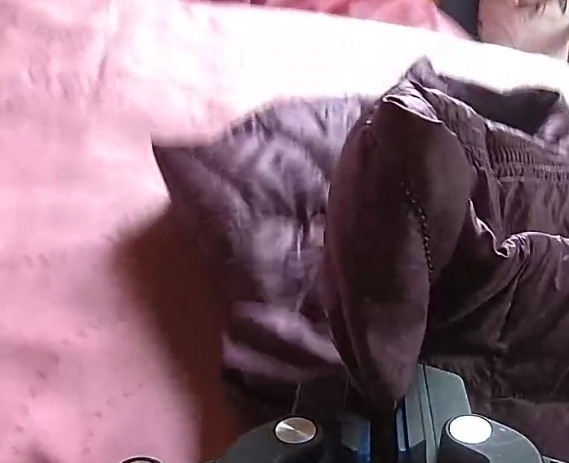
Guess how far the point at column 363, row 421 is from the lens. (in centimeters) Tell me briefly.
The point at column 363, row 421 appears at a camera distance of 8.6 cm.

Is the point at column 111, row 12 more than 70 cm from where the picture was taken?
No

More than 9.6 cm between the camera and the point at column 114, row 311?
Yes

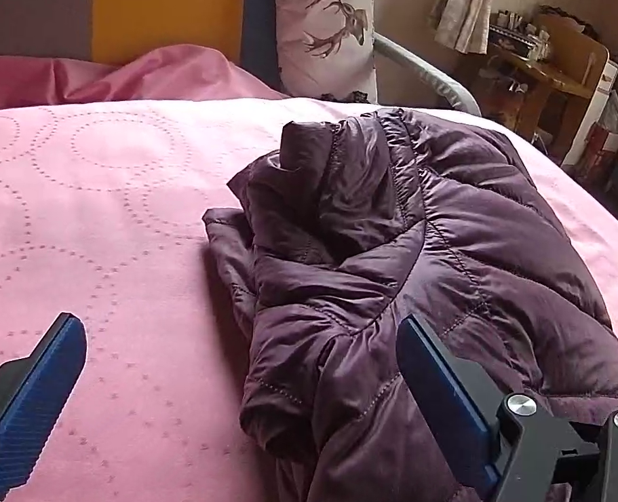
Guess how far the point at column 511, row 414 is from the lens. (in centimeters) Tell me briefly.
The point at column 511, row 414 appears at a camera distance of 7.4 cm.

Is the point at column 413, row 1 more than 270 cm from where the picture was taken?
No

More than 24 cm between the camera and the point at column 295, row 237?
No

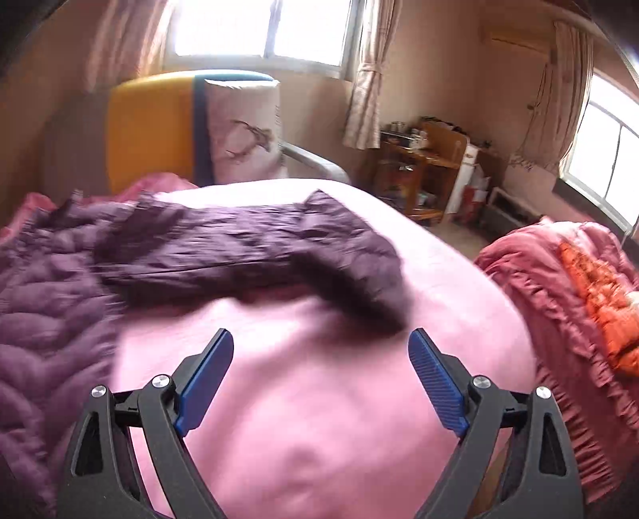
Guess how far the point at column 140, row 110 is from the lens. (in centimeters) Tell me briefly.
The point at column 140, row 110 appears at a camera distance of 58.6 cm.

Is the point at column 366, row 127 more than 300 cm from where the picture was taken?
No

More than 7 cm between the camera and the point at column 332, row 448?
Yes

